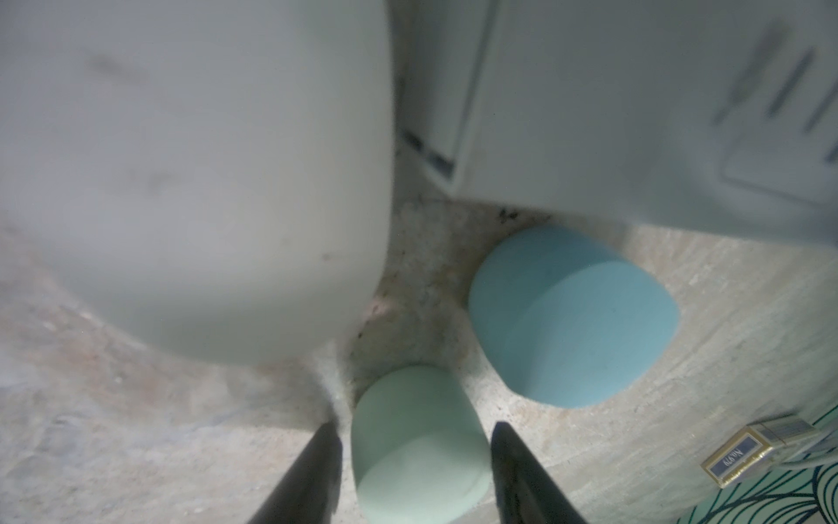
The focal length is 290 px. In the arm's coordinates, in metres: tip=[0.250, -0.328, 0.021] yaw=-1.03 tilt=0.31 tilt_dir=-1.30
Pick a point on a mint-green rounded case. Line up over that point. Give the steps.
Mint-green rounded case: at (416, 444)
Going straight down, the gripper lands at: (413, 433)
Gap right in the image ≈ -0.003 m
Gap up in the image ≈ 0.018 m, ignoring height (the point only appears below the landing spot because of the viewpoint)
Image right, in the arm's axes = (cos(yaw), sin(yaw)) = (cos(-1.03), sin(-1.03)) = (0.515, -0.857)
Image up, in the arm's axes = (-sin(yaw), cos(yaw)) = (0.857, 0.515)
Move = gap right × image right + gap up × image up = -0.003 × (0.515, -0.857) + 0.018 × (0.857, 0.515) = (0.014, 0.012) m
Target = tip + move = (0.250, -0.328) + (0.014, 0.012) = (0.264, -0.316) m
Length of the move = √(0.014² + 0.012²) = 0.018 m
Lined up to begin with (within 0.02 m)? 0.018 < 0.02, so yes
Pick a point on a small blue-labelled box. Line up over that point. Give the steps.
Small blue-labelled box: at (743, 458)
Going straight down, the gripper lands at: (413, 433)
Gap right in the image ≈ 0.294 m
Gap up in the image ≈ -0.169 m
Image right, in the arm's axes = (cos(yaw), sin(yaw)) = (cos(-1.03), sin(-1.03)) = (0.515, -0.857)
Image up, in the arm's axes = (-sin(yaw), cos(yaw)) = (0.857, 0.515)
Move = gap right × image right + gap up × image up = 0.294 × (0.515, -0.857) + (-0.169) × (0.857, 0.515) = (0.007, -0.339) m
Target = tip + move = (0.250, -0.328) + (0.007, -0.339) = (0.257, -0.667) m
Length of the move = √(0.007² + (-0.339)²) = 0.339 m
Lined up to begin with (within 0.02 m)? 0.339 ≥ 0.02, so no
